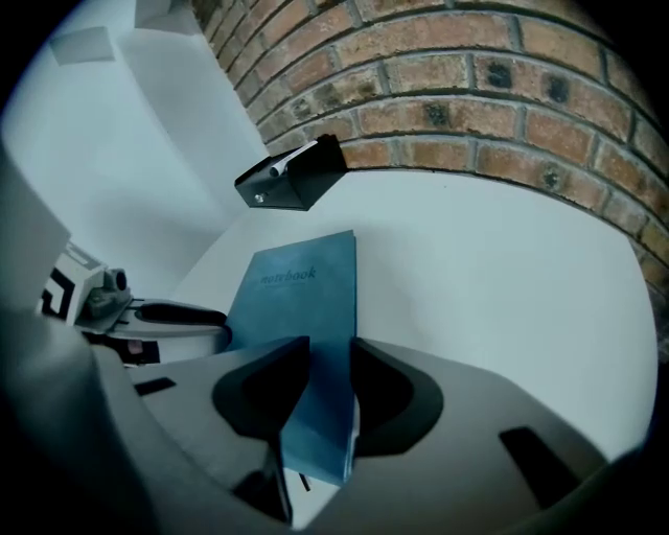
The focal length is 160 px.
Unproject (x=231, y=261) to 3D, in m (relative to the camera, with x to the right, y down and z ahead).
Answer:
(-0.182, -0.003, 0.252)

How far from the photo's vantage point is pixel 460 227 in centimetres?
13.7

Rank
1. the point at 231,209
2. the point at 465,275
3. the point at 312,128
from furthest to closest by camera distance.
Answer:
the point at 231,209, the point at 312,128, the point at 465,275

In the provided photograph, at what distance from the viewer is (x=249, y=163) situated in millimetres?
360

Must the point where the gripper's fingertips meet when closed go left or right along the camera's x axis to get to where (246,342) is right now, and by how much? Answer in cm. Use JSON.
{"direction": "left", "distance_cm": 8.2}

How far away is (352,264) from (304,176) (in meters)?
0.177

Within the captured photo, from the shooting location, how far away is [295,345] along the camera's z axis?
0.307ft

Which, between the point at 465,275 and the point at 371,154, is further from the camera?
the point at 371,154

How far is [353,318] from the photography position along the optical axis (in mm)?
125

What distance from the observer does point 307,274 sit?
0.515 feet

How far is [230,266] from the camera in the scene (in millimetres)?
243

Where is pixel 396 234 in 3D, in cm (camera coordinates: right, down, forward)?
(6.7, -3.1, 16.1)

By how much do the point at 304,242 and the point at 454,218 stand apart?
6.90 inches

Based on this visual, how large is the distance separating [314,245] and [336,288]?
0.063m

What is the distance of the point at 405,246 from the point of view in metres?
0.149

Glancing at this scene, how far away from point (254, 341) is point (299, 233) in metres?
0.152

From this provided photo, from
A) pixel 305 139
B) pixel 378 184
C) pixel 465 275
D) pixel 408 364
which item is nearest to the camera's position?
pixel 408 364

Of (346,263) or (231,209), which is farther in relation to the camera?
(231,209)

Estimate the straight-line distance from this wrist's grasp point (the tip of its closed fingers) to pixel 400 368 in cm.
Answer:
5.9

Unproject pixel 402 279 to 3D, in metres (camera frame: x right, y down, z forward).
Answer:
(0.059, 0.014, 0.128)

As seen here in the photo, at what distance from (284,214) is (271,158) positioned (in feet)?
0.793

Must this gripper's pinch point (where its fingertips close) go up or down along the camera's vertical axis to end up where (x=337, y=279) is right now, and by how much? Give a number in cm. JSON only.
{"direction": "up", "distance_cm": 3.8}

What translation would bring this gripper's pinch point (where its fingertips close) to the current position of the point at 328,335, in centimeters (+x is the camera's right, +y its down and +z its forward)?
(0.3, 0.7, 1.7)

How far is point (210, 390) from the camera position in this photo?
4.0cm

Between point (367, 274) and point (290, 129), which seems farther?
point (290, 129)

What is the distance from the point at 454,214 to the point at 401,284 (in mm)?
110

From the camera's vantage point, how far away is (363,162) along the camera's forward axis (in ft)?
0.906
